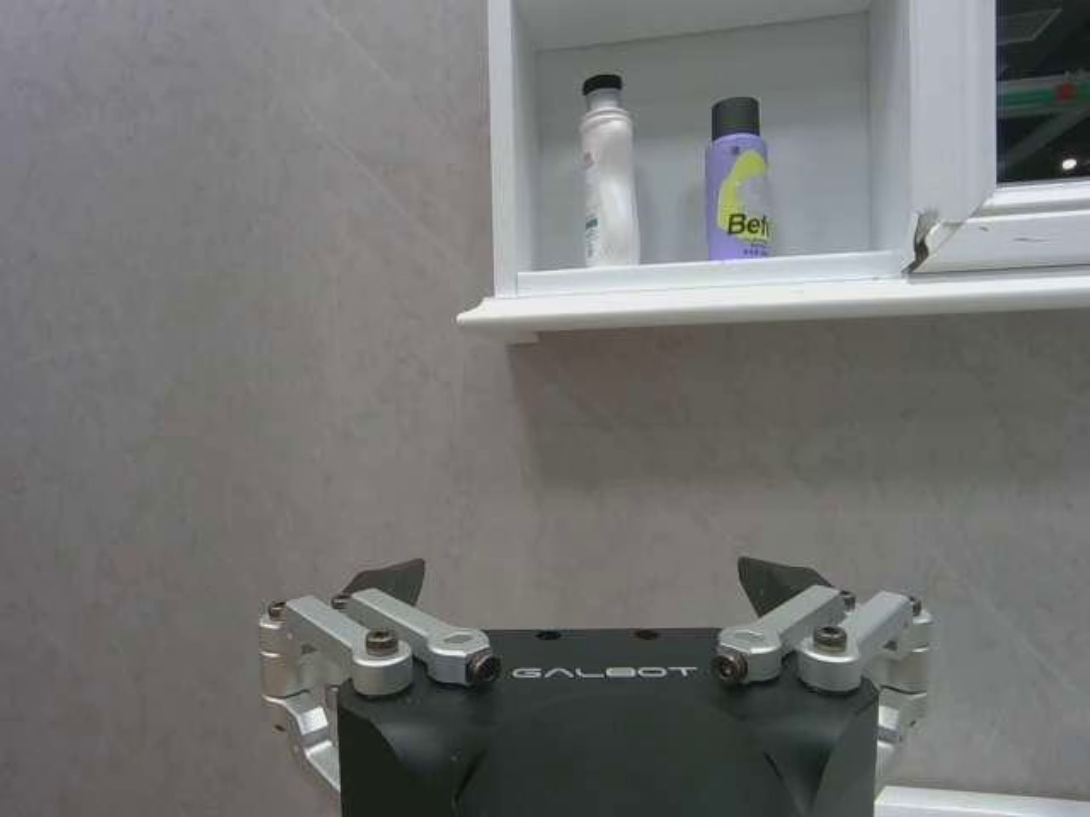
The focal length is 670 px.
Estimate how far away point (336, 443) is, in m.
0.620
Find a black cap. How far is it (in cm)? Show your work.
Pixel: (736, 114)
Endpoints: (714, 119), (758, 115)
Span in pixels = sqrt((758 - 714)**2 + (119 - 115)**2) = 44 px
True span ~ 3.1 cm
Depth = focal length * true span / span in pixels = 670 * 3.1 / 44 = 47.2 cm
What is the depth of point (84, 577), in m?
0.681
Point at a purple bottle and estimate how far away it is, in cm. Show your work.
Pixel: (736, 162)
Endpoints: (705, 179), (767, 177)
Span in pixels = sqrt((767 - 705)**2 + (179 - 177)**2) = 62 px
True span ~ 4.2 cm
Depth = focal length * true span / span in pixels = 670 * 4.2 / 62 = 45.4 cm
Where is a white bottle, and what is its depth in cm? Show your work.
Pixel: (610, 222)
Endpoints: (584, 171), (633, 169)
Span in pixels = sqrt((633 - 584)**2 + (171 - 169)**2) = 49 px
True span ~ 3.6 cm
Depth = focal length * true span / span in pixels = 670 * 3.6 / 49 = 49.2 cm
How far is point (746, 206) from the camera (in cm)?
46.9
